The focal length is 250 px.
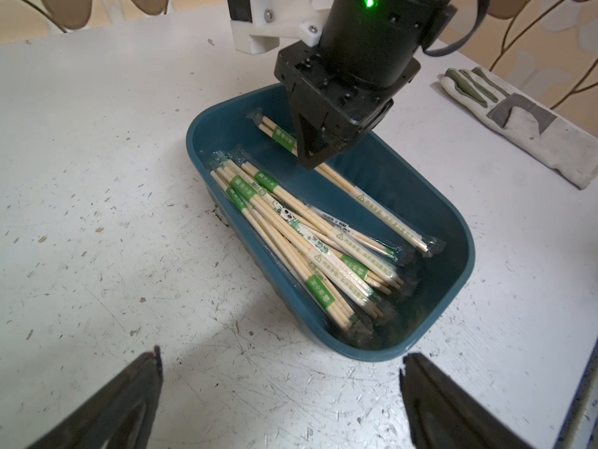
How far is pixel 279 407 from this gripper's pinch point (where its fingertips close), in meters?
0.119

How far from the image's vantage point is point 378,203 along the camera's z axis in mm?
261

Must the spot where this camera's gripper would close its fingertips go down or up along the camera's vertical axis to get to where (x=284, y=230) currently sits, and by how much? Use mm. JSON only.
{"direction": "up", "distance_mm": 44}

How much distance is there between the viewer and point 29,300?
0.186 m

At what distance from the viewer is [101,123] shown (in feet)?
0.930

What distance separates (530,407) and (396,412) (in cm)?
11.7

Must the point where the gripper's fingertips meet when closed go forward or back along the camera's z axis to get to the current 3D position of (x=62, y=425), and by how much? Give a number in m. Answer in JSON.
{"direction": "back", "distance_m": 0.037}

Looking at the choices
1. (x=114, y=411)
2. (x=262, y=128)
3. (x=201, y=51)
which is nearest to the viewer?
(x=114, y=411)

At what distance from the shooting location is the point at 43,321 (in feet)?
0.594

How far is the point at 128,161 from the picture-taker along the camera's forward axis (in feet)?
0.868

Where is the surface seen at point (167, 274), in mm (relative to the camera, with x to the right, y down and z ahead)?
(-117, 41, 216)

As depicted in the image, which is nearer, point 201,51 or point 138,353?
point 138,353

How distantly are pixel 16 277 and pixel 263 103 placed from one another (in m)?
0.276

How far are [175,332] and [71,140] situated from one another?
24.0cm

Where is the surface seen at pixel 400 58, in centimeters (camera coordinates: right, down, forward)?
(5.8, -9.0, 15.0)

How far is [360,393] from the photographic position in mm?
201

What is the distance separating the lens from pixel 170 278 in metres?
0.215

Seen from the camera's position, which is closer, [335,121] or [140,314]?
[335,121]

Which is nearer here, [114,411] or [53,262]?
[114,411]

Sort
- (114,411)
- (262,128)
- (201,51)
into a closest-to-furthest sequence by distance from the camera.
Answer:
(114,411) → (262,128) → (201,51)

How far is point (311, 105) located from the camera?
0.538 ft

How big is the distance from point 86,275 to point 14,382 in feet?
0.249

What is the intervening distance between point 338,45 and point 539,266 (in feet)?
1.040

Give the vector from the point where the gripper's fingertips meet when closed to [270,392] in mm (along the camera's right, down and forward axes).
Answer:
(-16, 69, 94)

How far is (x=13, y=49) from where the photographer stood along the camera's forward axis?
0.319m

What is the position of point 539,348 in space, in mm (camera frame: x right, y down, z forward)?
(221, 107, 248)

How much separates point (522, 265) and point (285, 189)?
27.3cm
